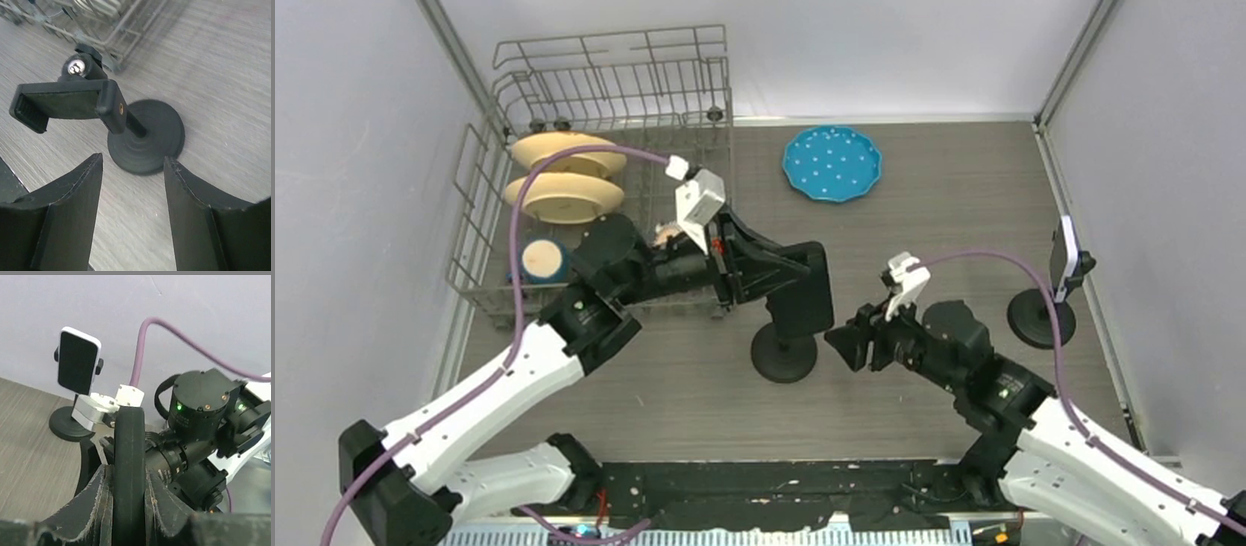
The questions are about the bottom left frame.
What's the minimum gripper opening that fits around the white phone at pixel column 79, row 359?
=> Around 3.3 in
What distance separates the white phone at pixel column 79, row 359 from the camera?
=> Around 21.1 in
